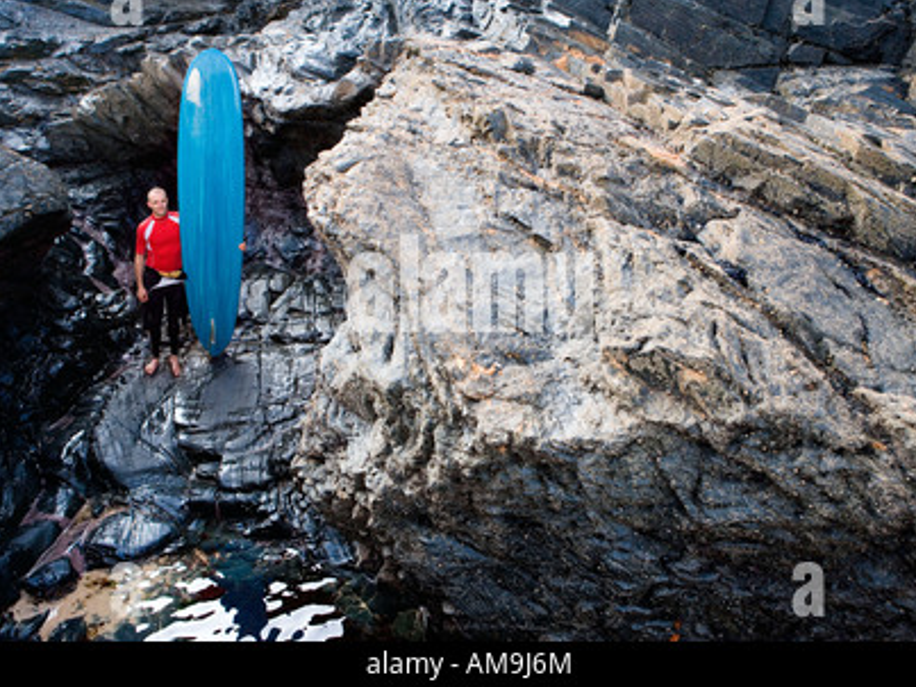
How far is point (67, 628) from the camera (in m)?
3.902
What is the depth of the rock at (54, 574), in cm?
425.4
